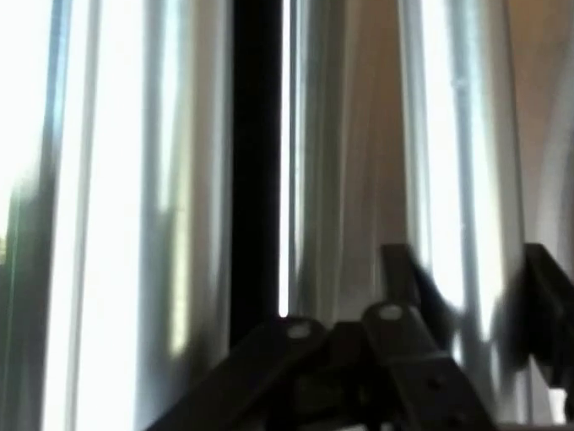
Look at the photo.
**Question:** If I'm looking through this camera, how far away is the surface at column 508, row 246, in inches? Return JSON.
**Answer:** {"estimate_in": 5.4}

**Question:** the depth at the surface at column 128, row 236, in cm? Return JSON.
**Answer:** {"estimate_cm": 12.8}

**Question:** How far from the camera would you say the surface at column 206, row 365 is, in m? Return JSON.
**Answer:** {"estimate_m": 0.132}

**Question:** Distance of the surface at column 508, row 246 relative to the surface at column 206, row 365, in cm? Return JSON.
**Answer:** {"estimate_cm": 7.1}

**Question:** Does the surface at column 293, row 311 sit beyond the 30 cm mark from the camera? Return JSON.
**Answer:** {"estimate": false}

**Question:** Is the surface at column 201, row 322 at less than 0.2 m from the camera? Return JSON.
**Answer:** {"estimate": true}

